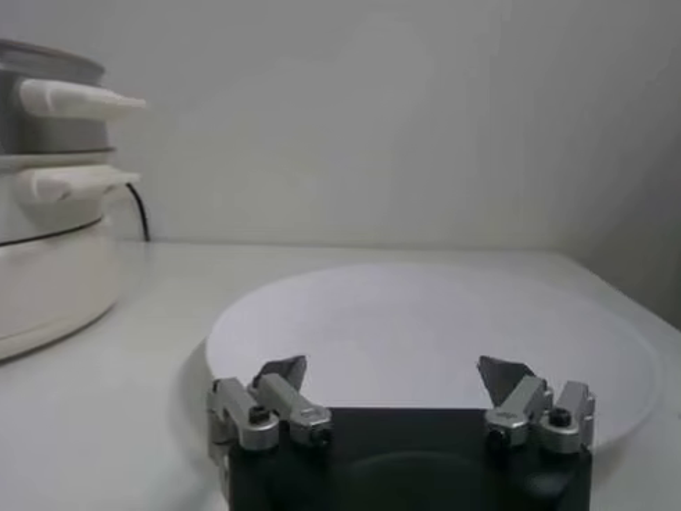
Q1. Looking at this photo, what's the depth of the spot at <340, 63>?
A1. The spot at <340, 63> sits about 0.634 metres away.

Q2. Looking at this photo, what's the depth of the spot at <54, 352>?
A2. The spot at <54, 352> sits about 0.368 metres away.

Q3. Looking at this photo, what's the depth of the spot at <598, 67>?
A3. The spot at <598, 67> sits about 0.614 metres away.

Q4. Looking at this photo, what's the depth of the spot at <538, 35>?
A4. The spot at <538, 35> sits about 0.607 metres away.

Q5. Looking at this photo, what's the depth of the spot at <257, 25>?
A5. The spot at <257, 25> sits about 0.629 metres away.

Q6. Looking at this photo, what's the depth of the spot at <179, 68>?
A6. The spot at <179, 68> sits about 0.653 metres away.

